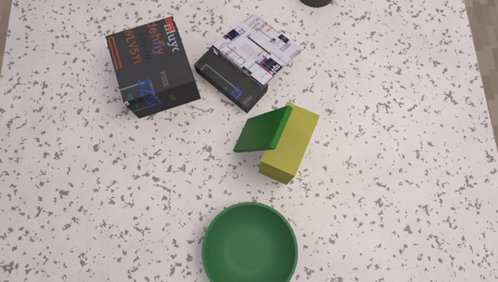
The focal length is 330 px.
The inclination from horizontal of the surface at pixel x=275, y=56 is 17°.
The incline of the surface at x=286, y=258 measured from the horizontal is 53°.
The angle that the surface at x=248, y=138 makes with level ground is 66°.
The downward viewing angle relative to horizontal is 76°.
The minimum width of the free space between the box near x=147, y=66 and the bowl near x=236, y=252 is 14.0 centimetres.
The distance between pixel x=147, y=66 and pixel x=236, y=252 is 23.0 centimetres.
